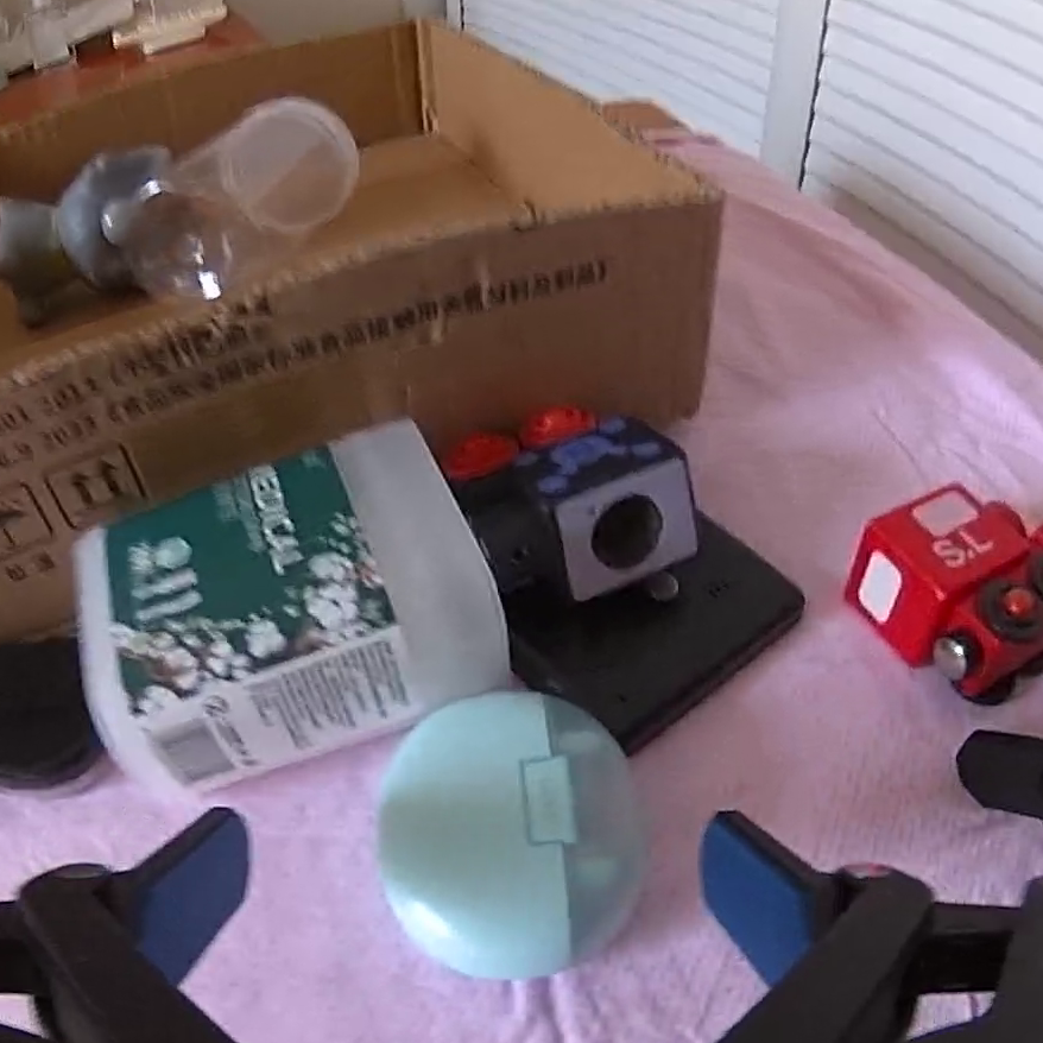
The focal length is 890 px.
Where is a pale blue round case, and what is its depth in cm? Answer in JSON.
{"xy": [511, 832], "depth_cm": 15.8}
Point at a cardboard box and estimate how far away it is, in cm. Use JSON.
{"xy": [518, 258], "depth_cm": 18.8}
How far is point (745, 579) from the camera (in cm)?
21.3
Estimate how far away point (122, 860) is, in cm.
17.9
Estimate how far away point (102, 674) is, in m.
0.16
